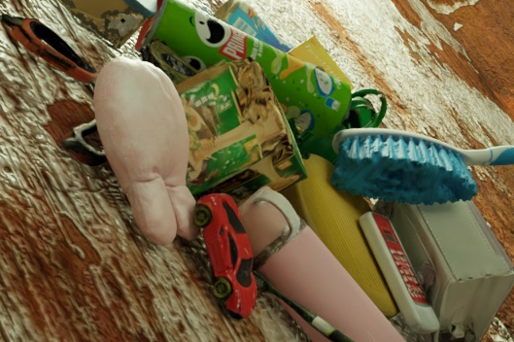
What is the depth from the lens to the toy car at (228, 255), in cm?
74.5
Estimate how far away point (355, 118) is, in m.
1.05
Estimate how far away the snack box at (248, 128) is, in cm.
84.4
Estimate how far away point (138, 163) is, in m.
0.71
